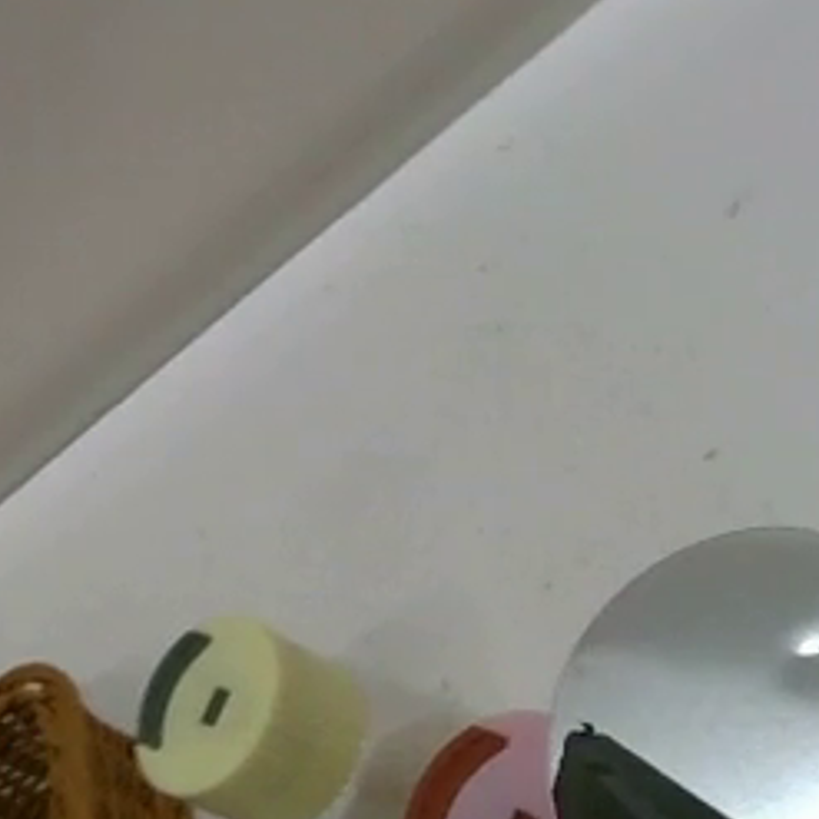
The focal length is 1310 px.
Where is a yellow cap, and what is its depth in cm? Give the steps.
Position in the image: (250, 724)
Edges: (154, 678), (350, 776)
Apparent span = √((350 − 154)² + (776 − 678)²) = 219 px
Physical span ≈ 5.4 cm
Depth = focal length × physical span / apparent span = 1310 × 5.4 / 219 = 32.3 cm
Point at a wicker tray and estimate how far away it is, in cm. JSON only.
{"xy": [58, 780], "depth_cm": 41.0}
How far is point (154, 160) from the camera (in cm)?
55.0
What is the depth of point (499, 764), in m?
0.246
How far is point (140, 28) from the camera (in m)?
0.504
